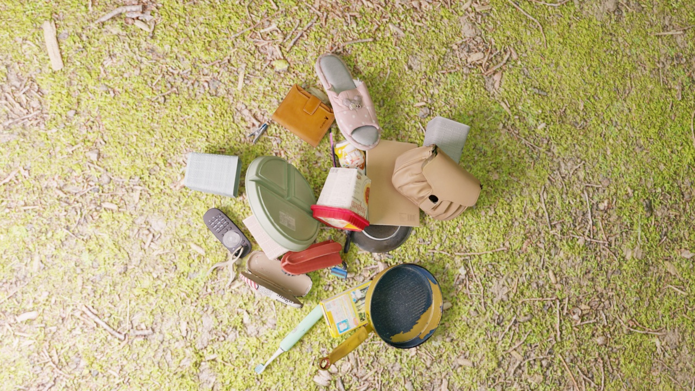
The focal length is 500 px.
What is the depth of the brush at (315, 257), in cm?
113.5
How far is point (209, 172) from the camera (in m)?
1.088
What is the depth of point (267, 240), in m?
1.089
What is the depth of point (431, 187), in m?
1.118
